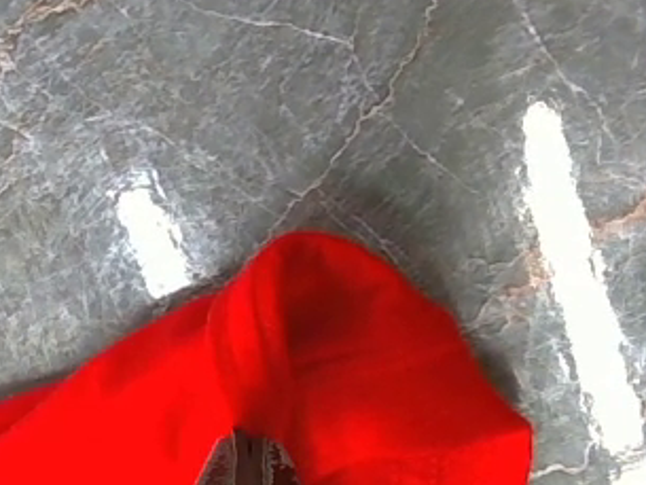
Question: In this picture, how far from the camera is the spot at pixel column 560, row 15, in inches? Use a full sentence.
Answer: In camera coordinates, the spot at pixel column 560, row 15 has a depth of 6.1 inches.

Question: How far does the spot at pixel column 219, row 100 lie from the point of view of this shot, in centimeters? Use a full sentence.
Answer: From the lens, the spot at pixel column 219, row 100 is about 16.7 centimeters away.

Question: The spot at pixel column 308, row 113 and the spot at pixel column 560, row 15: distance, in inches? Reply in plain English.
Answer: Straight-line distance, the spot at pixel column 308, row 113 to the spot at pixel column 560, row 15: 1.9 inches.

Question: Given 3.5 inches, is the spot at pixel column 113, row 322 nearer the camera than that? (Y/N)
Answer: N

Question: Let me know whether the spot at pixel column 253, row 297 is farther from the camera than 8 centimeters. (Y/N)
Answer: Y

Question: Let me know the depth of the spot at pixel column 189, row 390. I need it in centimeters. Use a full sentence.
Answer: The camera is separated from the spot at pixel column 189, row 390 by 17.4 centimeters.

